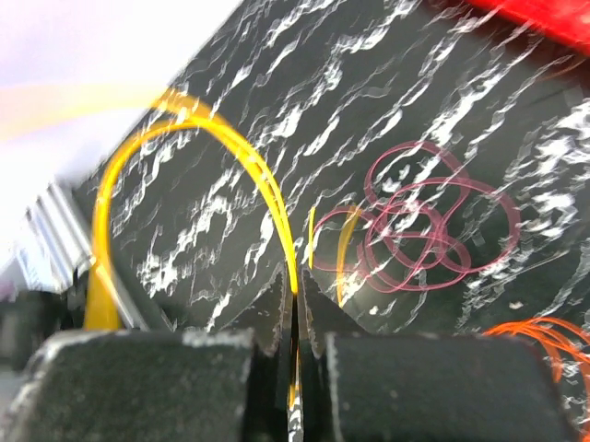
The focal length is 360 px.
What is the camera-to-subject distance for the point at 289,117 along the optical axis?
46.9 cm

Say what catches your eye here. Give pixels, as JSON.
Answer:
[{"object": "pink cable", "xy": [424, 221]}]

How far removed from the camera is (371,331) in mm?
81

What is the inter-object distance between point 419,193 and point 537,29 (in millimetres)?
215

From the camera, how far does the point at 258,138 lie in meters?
0.480

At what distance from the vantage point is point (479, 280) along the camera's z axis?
33.3cm

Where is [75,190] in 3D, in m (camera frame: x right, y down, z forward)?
(-0.380, -0.059, 0.608)

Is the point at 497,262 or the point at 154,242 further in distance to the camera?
the point at 154,242

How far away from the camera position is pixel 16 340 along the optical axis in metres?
0.352

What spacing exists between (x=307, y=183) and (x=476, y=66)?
0.225 metres

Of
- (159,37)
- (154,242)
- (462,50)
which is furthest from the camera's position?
(159,37)

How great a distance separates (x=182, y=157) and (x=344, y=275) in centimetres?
29.9

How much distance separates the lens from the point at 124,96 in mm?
612

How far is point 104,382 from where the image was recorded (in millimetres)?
32

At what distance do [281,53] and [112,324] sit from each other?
43.3cm

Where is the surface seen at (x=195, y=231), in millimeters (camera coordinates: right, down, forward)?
(-136, 9, 477)

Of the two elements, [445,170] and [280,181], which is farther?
[280,181]

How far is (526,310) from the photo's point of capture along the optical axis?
312 mm
